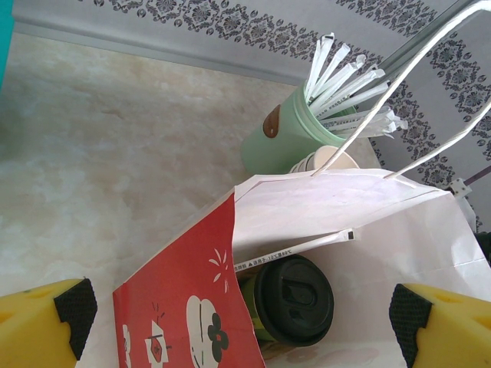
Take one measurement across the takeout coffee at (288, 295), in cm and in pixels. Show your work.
Actual size: about 8.2 cm
Edges: (275, 260), (308, 345)
Apparent size = sqrt((308 - 275)^2 + (345 - 260)^2) = 91 px
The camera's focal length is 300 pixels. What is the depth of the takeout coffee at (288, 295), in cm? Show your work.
Depth = focal length * actual size / apparent size = 300 * 8.2 / 91 = 27.0 cm
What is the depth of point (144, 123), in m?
0.429
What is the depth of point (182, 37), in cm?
51.7
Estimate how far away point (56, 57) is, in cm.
40.0
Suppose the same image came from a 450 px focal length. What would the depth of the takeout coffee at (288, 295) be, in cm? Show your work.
Depth = focal length * actual size / apparent size = 450 * 8.2 / 91 = 40.5 cm
